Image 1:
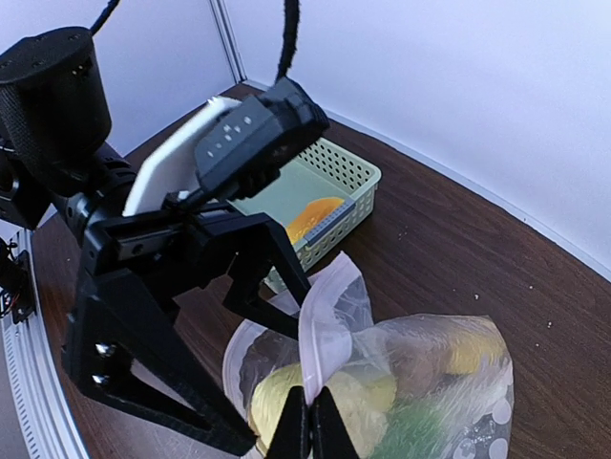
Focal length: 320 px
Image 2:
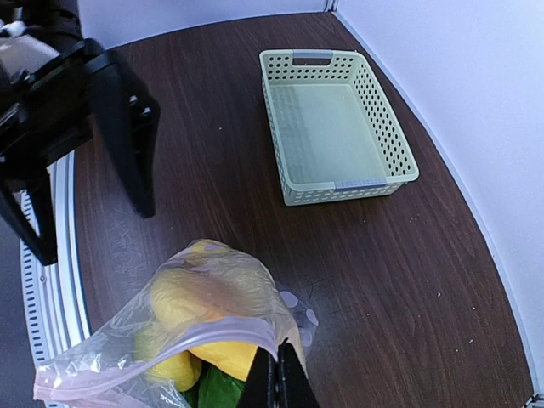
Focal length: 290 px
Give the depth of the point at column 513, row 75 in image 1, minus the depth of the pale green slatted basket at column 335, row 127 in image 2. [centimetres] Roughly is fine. -18 centimeters
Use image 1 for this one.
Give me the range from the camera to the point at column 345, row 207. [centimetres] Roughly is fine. ~39 centimeters
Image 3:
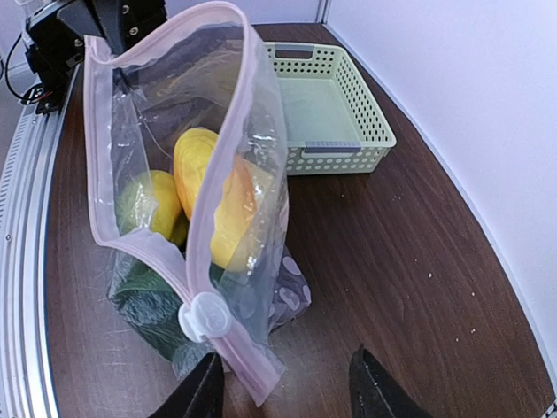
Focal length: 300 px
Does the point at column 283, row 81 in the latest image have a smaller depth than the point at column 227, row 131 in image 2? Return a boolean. false
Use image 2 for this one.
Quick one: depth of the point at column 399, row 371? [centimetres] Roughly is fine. ~36 centimeters
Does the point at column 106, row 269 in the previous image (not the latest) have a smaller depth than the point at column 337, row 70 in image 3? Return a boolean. true
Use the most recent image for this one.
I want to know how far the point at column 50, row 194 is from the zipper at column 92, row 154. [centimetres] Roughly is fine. ~36 centimeters
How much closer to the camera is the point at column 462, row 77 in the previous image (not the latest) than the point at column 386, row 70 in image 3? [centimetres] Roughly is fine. 20 centimeters
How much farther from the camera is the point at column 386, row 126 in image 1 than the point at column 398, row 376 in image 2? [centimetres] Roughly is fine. 24 centimeters
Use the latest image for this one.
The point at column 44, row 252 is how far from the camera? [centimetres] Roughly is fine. ~35 centimeters
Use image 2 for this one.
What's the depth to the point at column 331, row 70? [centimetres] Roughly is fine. ~54 centimeters
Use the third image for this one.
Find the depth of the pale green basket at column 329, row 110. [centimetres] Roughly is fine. ~56 centimeters
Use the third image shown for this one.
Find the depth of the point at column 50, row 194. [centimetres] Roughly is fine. ~39 centimeters
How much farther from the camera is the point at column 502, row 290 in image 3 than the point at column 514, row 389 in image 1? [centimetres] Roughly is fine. 10 centimeters
